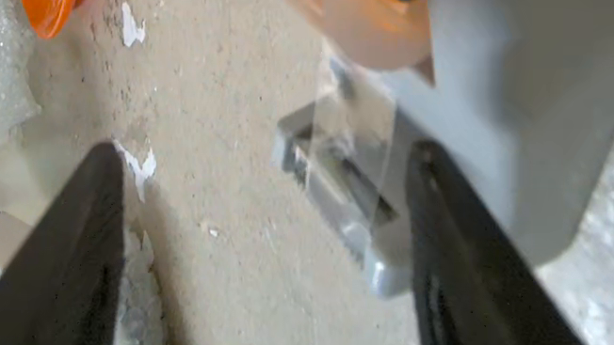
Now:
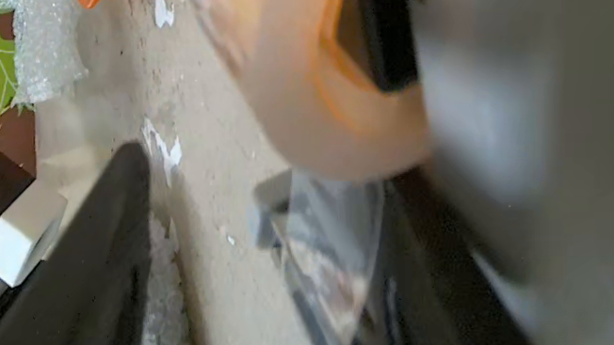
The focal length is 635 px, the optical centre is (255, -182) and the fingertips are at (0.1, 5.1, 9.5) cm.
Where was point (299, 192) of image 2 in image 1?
[323, 114]
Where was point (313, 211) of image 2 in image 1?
[336, 128]
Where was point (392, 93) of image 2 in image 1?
[407, 0]
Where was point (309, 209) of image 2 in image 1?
[332, 127]
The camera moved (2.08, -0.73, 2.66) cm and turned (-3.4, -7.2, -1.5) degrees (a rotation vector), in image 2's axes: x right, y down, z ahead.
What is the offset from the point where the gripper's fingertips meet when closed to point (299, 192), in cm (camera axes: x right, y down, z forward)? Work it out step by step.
Same point in image 1: (323, 114)
Lens distortion: small
Without the rotation = (323, 114) rotated by (3.4, 7.2, 1.5) degrees = (395, 78)
Parallax in y = 78 - 192 = -114 px
Pixels from centre = 78 - (-182) = 260 px
Depth = (focal length * move down - pixels from centre * move ahead) / parallax = (635 * (-0.73) - 260 * 2.66) / (-114) = (-463.55 - 691.6) / (-114) = -1155.15 / (-114) = 10.1 cm
Right of the camera: about 0.7 cm
Down from the camera: about 5.5 cm
Offset = (right, down, depth) - fingertips = (0.7, 5.5, 10.1) - (0.1, 5.1, 9.5) = (0.6, 0.4, 0.6) cm
Between the fingers? yes
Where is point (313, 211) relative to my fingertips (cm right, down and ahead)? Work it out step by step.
Same point in image 1: (336, 128)
Lens distortion: small
Without the rotation = (336, 128) rotated by (3.4, 7.2, 1.5) degrees = (408, 92)
Parallax in y = 92 - 211 = -119 px
Pixels from centre = 92 - (-182) = 274 px
Depth = (focal length * move down - pixels from centre * move ahead) / parallax = (635 * (-0.73) - 274 * 2.66) / (-119) = (-463.55 - 728.84) / (-119) = -1192.39 / (-119) = 10.0 cm
Right of the camera: about 0.9 cm
Down from the camera: about 5.8 cm
Offset = (right, down, depth) - fingertips = (0.9, 5.8, 10.0) - (0.1, 5.1, 9.5) = (0.8, 0.7, 0.5) cm
Between the fingers? yes
